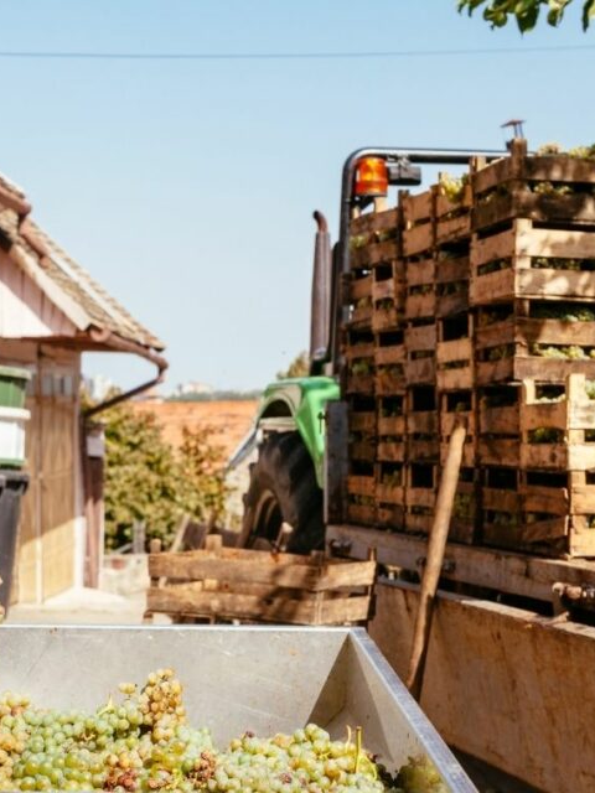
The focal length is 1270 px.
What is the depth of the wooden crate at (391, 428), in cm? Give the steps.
Opposite edges: (392, 396), (390, 461)
Actual size ~ 36.1 cm
Size in the image = sqrt((392 - 390)**2 + (461 - 396)**2) = 65 px
Distance = focal length * actual size / size in the image = 1270 * 36.1 / 65 = 705.3 cm
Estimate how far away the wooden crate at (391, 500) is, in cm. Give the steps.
Opposite edges: (389, 463), (391, 527)
Actual size ~ 35.4 cm
Size in the image = sqrt((391 - 389)**2 + (527 - 463)**2) = 64 px
Distance = focal length * actual size / size in the image = 1270 * 35.4 / 64 = 702.5 cm
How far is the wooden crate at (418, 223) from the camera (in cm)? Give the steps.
Opposite edges: (415, 192), (419, 254)
Actual size ~ 32.6 cm
Size in the image = sqrt((419 - 415)**2 + (254 - 192)**2) = 62 px
Distance = focal length * actual size / size in the image = 1270 * 32.6 / 62 = 667.8 cm
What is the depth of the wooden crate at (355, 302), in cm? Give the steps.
Opposite edges: (358, 269), (356, 326)
Actual size ~ 33.7 cm
Size in the image = sqrt((358 - 356)**2 + (326 - 269)**2) = 57 px
Distance = focal length * actual size / size in the image = 1270 * 33.7 / 57 = 750.9 cm
